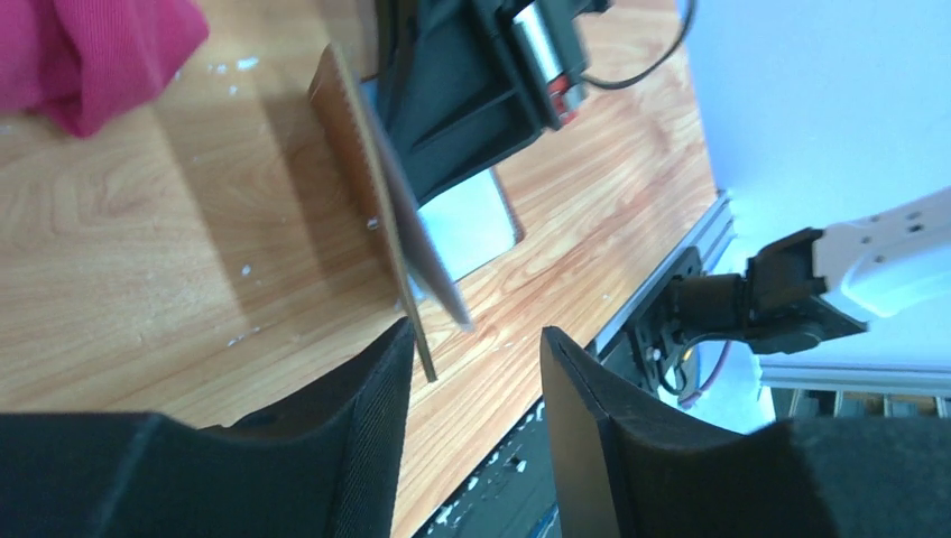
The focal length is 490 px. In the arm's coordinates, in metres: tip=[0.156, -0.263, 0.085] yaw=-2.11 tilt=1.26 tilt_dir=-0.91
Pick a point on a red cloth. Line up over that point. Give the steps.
Red cloth: pixel (93, 55)
Going straight down, the gripper lands at: (339, 343)
Gap right in the picture ≈ -0.100 m
Gap up in the picture ≈ 0.059 m
Picture right, in the arm's axes = (cos(yaw), sin(yaw)) = (cos(-2.11), sin(-2.11)) = (-0.513, -0.858)
Picture up, in the arm's axes = (-sin(yaw), cos(yaw)) = (0.858, -0.513)
Move = gap right × picture right + gap up × picture up = -0.100 × (-0.513, -0.858) + 0.059 × (0.858, -0.513) = (0.102, 0.056) m
Goal = tip + move = (0.156, -0.263) + (0.102, 0.056) = (0.258, -0.207) m
Distance to move = √(0.102² + 0.056²) = 0.116 m
Lined up to begin with (within 0.02 m)? 0.116 ≥ 0.02, so no
